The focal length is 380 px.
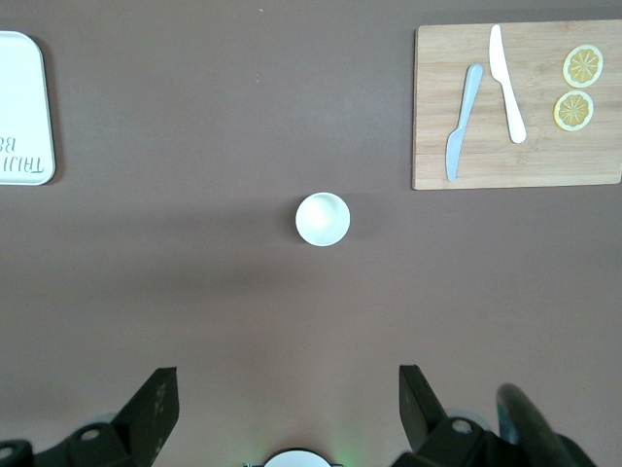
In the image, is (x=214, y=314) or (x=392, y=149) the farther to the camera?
(x=214, y=314)

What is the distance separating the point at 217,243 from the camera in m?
0.621

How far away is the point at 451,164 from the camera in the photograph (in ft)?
1.935

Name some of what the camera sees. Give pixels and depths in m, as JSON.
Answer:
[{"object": "wooden cutting board", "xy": [536, 107], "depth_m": 0.576}]

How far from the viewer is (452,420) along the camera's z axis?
0.352 ft

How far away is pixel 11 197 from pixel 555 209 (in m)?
0.888

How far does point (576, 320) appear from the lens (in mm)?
656

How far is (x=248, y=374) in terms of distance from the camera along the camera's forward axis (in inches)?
26.36

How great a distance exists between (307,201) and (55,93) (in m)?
0.423

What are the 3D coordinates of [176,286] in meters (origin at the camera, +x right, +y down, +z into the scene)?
(-0.232, 0.087, 0.635)

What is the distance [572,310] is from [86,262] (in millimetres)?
840

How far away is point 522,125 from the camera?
22.81 inches

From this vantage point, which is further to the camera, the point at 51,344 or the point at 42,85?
the point at 51,344

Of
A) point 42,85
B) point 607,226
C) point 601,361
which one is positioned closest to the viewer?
point 42,85

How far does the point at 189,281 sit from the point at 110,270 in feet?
0.436

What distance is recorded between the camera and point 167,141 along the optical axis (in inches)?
23.13

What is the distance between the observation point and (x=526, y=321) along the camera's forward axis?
65.6 centimetres

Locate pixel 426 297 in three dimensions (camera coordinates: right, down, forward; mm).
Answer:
(194, 107, 644)
